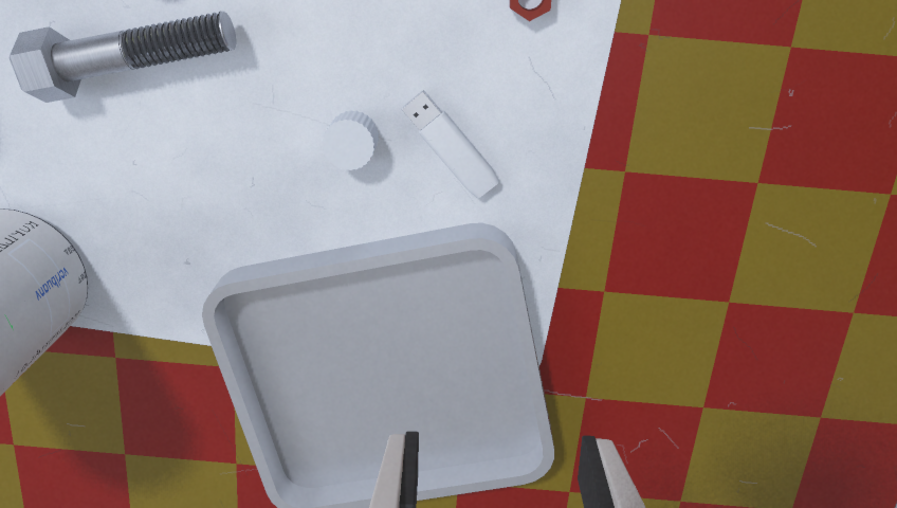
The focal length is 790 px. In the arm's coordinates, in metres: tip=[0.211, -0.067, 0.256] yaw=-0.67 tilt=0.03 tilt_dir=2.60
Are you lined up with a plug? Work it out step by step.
Plug: at (451, 145)
Spot straight below the gripper: (484, 122)
Gap right in the image ≈ -0.014 m
Gap up in the image ≈ -0.008 m
Image right, in the arm's axes = (cos(yaw), sin(yaw)) = (cos(-0.67), sin(-0.67)) = (0.784, -0.621)
Image up, in the arm's axes = (-sin(yaw), cos(yaw)) = (0.621, 0.784)
Move = gap right · image right + gap up · image up = -0.014 · (0.784, -0.621) + (-0.008) · (0.621, 0.784) = (-0.016, 0.002) m
Goal = tip + move = (0.211, -0.067) + (-0.016, 0.002) = (0.195, -0.065) m
Length of the move = √((-0.016)² + 0.002²) = 0.016 m
Lined up (within 0.02 m)? 0.016 < 0.02, so yes
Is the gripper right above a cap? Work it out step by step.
Cap: at (350, 140)
Spot straight below the gripper: (484, 122)
Gap right in the image ≈ -0.055 m
Gap up in the image ≈ -0.006 m
Image right, in the arm's axes = (cos(yaw), sin(yaw)) = (cos(-0.67), sin(-0.67)) = (0.784, -0.621)
Image up, in the arm's axes = (-sin(yaw), cos(yaw)) = (0.621, 0.784)
Move = gap right · image right + gap up · image up = -0.055 · (0.784, -0.621) + (-0.006) · (0.621, 0.784) = (-0.047, 0.029) m
Goal = tip + move = (0.211, -0.067) + (-0.047, 0.029) = (0.164, -0.038) m
Length of the move = √((-0.047)² + 0.029²) = 0.055 m
Lined up (within 0.02 m)? 0.055 ≥ 0.02, so no
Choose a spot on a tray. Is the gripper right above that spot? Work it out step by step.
Tray: at (384, 366)
Spot straight below the gripper: (484, 122)
Gap right in the image ≈ -0.043 m
Gap up in the image ≈ -0.121 m
Image right, in the arm's axes = (cos(yaw), sin(yaw)) = (cos(-0.67), sin(-0.67)) = (0.784, -0.621)
Image up, in the arm's axes = (-sin(yaw), cos(yaw)) = (0.621, 0.784)
Move = gap right · image right + gap up · image up = -0.043 · (0.784, -0.621) + (-0.121) · (0.621, 0.784) = (-0.109, -0.068) m
Goal = tip + move = (0.211, -0.067) + (-0.109, -0.068) = (0.102, -0.135) m
Length of the move = √((-0.109)² + (-0.068)²) = 0.128 m
Lined up (within 0.02 m)? 0.128 ≥ 0.02, so no
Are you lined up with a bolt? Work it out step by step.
Bolt: at (70, 61)
Spot straight below the gripper: (484, 122)
Gap right in the image ≈ -0.165 m
Gap up in the image ≈ 0.023 m
Image right, in the arm's axes = (cos(yaw), sin(yaw)) = (cos(-0.67), sin(-0.67)) = (0.784, -0.621)
Image up, in the arm's axes = (-sin(yaw), cos(yaw)) = (0.621, 0.784)
Move = gap right · image right + gap up · image up = -0.165 · (0.784, -0.621) + 0.023 · (0.621, 0.784) = (-0.115, 0.120) m
Goal = tip + move = (0.211, -0.067) + (-0.115, 0.120) = (0.096, 0.053) m
Length of the move = √((-0.115)² + 0.120²) = 0.166 m
Lined up (within 0.02 m)? 0.166 ≥ 0.02, so no
